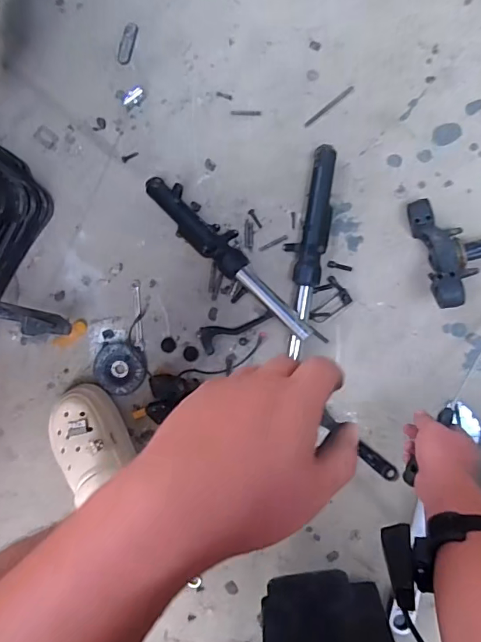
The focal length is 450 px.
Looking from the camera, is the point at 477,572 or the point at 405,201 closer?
the point at 477,572

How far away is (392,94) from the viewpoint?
70.9 cm

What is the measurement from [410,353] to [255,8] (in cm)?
62.7

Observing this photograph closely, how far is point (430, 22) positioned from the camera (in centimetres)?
70.0

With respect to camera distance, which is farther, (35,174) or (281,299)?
(35,174)

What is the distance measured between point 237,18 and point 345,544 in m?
0.877

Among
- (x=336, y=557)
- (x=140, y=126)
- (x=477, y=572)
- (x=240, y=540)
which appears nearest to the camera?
(x=240, y=540)

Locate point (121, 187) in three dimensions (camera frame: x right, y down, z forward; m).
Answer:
(-0.201, -0.226, 0.755)

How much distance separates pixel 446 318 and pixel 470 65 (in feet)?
1.298

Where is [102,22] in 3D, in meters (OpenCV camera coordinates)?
(-0.243, -0.524, 0.782)

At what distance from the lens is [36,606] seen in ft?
0.584

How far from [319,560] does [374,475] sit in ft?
0.519

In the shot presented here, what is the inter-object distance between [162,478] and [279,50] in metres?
0.755

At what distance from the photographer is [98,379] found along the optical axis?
2.446 ft

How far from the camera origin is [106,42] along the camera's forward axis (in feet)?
2.550

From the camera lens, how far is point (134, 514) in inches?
7.48

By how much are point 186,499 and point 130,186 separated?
0.654m

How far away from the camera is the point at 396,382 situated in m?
0.695

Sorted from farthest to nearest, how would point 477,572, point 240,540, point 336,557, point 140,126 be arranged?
point 140,126
point 336,557
point 477,572
point 240,540

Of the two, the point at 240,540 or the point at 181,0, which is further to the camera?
the point at 181,0

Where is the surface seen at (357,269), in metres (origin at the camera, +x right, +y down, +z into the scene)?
(0.185, -0.081, 0.704)

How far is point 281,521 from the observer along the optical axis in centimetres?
21.0

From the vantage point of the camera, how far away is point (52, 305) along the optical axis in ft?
2.508
